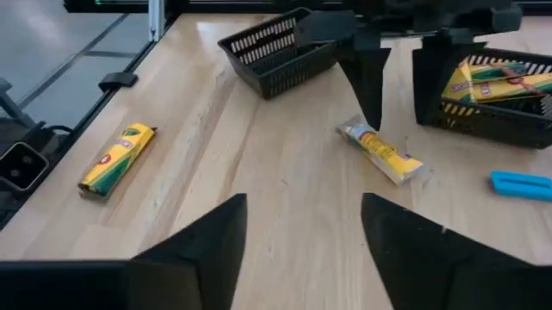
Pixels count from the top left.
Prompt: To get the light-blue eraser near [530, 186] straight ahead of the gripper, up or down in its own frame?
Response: In the gripper frame, the vertical direction toward the light-blue eraser near [530, 186] is down.

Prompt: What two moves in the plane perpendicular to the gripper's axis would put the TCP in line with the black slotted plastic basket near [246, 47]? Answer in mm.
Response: In the gripper frame, pointing the fingers straight at the black slotted plastic basket near [246, 47] calls for a shift of 59 millimetres to the left and 62 millimetres up.

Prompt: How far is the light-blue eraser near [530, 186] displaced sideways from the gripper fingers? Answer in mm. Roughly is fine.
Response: For the light-blue eraser near [530, 186]: 231 millimetres to the right.

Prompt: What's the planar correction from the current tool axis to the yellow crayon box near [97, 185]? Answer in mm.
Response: To line the gripper up with the yellow crayon box near [97, 185] in its own frame, it should move 206 millimetres to the left and 79 millimetres down.

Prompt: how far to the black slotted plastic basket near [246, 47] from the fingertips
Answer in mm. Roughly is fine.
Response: Around 363 millimetres, I'd say.

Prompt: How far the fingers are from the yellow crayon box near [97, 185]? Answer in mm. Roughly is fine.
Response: 281 millimetres from the fingertips.

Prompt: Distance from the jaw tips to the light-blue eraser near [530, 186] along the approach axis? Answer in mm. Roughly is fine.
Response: 144 millimetres.

